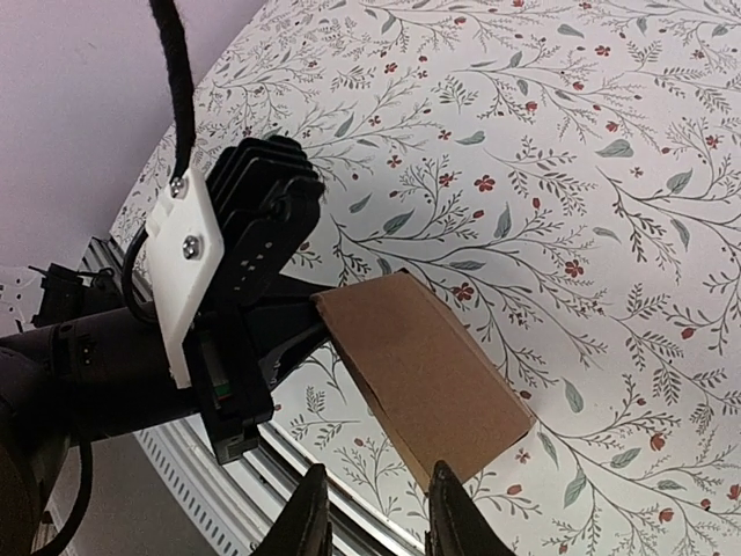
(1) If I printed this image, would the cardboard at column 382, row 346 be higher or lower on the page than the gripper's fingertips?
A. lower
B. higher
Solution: B.
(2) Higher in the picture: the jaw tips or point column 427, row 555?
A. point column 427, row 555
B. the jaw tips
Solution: B.
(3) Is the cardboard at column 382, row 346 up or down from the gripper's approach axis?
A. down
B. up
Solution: A.
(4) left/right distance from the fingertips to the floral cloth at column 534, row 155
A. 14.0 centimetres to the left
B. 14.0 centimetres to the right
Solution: B.
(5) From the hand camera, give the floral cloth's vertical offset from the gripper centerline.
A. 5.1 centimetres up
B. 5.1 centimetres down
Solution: A.
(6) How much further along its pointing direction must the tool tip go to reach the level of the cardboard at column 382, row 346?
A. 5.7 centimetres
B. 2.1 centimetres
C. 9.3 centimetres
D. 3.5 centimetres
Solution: C.
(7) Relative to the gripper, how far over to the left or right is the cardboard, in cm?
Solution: 0.4 centimetres to the right
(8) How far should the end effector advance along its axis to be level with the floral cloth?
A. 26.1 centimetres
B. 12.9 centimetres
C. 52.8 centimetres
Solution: A.
